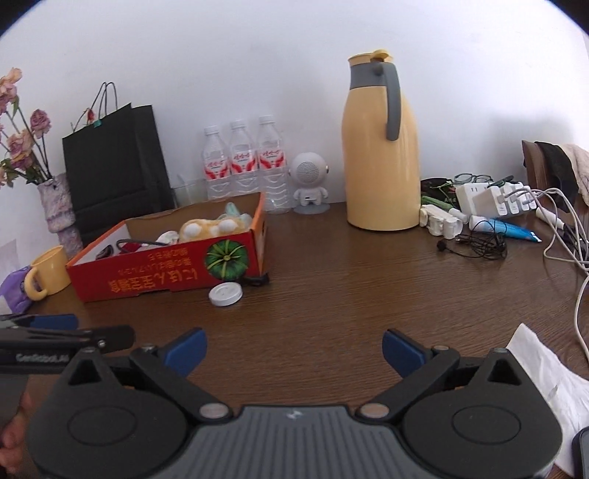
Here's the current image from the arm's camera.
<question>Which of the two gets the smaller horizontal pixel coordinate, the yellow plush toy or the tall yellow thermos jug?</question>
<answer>the yellow plush toy</answer>
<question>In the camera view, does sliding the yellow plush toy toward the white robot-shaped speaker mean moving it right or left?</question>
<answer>right</answer>
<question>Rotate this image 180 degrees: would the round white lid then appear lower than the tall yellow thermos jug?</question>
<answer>no</answer>
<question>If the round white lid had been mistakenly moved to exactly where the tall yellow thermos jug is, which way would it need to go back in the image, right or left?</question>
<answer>left</answer>
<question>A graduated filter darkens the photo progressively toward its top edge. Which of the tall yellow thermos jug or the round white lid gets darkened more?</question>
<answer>the tall yellow thermos jug</answer>
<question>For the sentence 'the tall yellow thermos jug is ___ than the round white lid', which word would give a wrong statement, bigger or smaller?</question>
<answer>smaller</answer>
